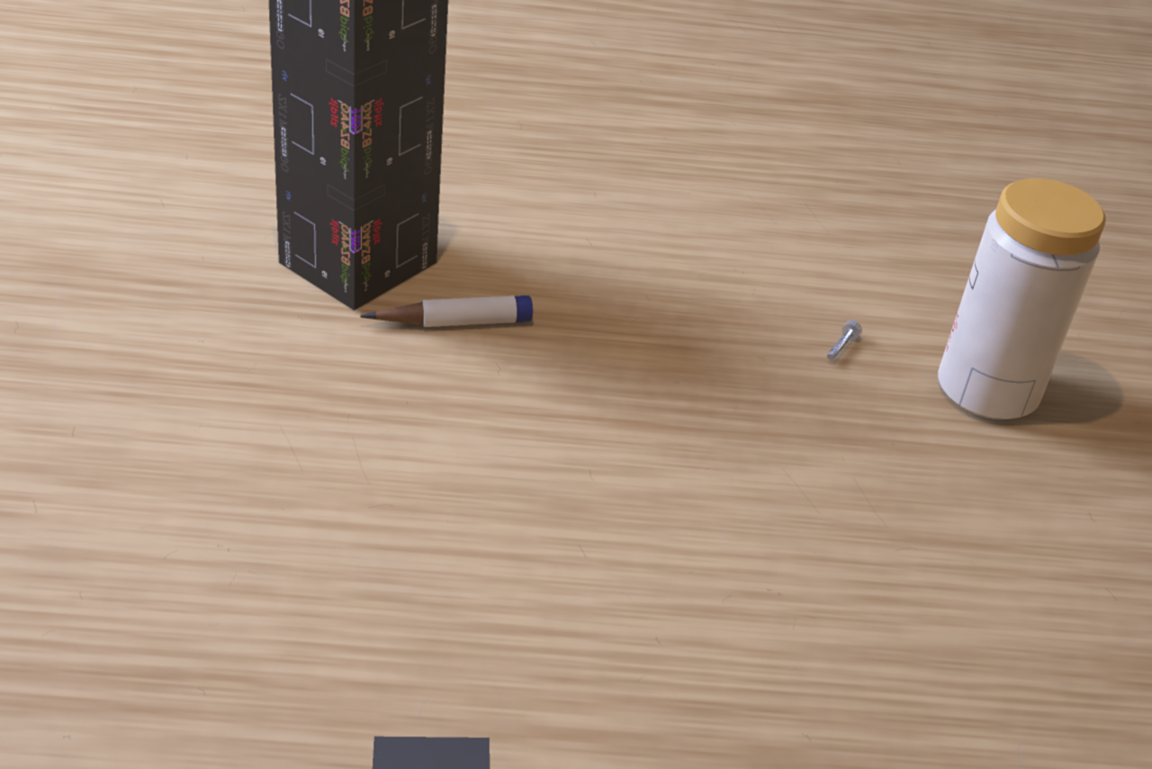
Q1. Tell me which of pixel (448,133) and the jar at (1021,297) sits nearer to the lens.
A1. the jar at (1021,297)

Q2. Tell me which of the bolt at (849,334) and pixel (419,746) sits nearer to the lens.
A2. pixel (419,746)

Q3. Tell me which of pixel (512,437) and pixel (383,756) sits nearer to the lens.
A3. pixel (383,756)

